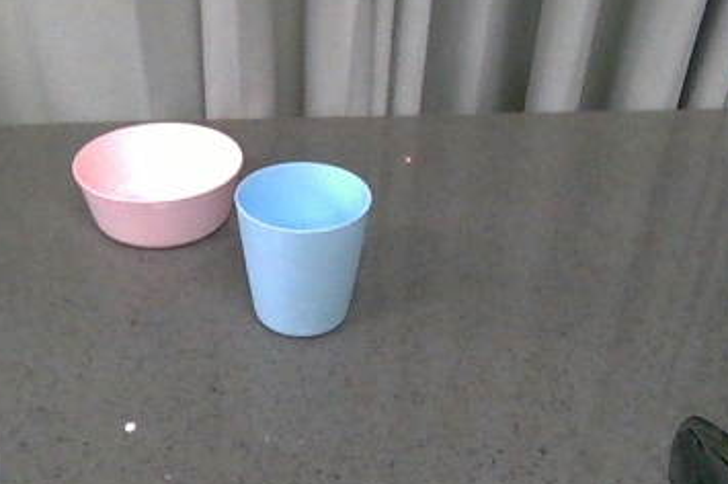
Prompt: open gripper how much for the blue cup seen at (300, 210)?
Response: Best guess: 6.4 centimetres.

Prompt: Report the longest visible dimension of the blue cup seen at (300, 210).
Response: around 10.4 centimetres

